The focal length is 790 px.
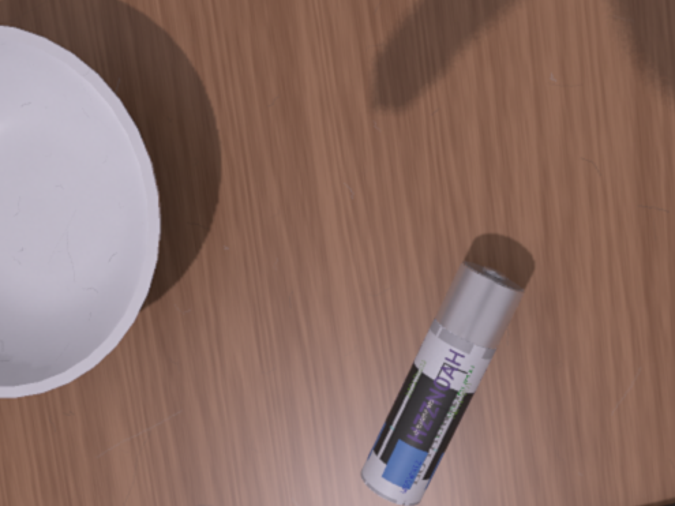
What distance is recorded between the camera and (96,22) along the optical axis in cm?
23.6

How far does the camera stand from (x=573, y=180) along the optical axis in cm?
20.6

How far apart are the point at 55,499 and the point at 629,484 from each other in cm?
17.2

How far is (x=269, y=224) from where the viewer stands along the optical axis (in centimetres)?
22.8

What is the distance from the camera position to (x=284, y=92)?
22.3 cm

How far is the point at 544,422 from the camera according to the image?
8.39 inches

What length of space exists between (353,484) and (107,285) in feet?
0.30

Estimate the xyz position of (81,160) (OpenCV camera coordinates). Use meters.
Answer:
(-0.073, -0.026, 0.236)

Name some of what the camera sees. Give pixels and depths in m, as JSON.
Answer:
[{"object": "battery", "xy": [441, 383], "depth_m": 0.201}]

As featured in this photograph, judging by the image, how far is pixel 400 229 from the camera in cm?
21.9

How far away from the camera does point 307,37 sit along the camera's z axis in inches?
8.68

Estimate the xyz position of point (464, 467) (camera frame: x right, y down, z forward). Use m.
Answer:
(0.036, 0.060, 0.220)

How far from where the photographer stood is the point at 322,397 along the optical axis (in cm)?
22.8

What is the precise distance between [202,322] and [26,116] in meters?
0.08
